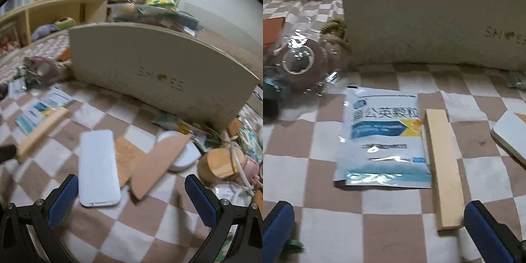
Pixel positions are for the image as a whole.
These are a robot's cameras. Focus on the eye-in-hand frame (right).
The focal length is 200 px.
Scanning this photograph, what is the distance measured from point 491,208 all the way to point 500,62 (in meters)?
0.185

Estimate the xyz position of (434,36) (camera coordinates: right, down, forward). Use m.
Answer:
(0.045, -0.102, 0.200)

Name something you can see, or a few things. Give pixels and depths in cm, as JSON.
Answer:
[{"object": "blanket", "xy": [396, 235], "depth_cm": 11.5}]

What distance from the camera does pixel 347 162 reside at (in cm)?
14.0

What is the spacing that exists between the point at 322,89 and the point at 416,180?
130mm

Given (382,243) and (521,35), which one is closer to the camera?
(382,243)

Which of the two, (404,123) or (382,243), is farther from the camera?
(404,123)

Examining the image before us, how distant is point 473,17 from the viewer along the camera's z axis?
0.178 metres

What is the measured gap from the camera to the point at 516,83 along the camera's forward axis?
0.726 feet

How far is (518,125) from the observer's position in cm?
16.9

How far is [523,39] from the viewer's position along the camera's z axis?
19.4 cm

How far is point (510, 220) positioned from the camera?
0.409 ft

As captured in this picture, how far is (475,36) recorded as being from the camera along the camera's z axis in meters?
0.197

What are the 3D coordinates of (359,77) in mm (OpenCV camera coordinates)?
(-36, -58, 208)

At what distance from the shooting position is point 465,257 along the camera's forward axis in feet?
0.357

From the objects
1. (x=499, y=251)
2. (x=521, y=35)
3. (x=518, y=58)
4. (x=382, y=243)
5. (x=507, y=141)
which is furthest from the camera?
(x=518, y=58)

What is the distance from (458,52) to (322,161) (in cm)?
18.7

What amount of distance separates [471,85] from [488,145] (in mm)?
81
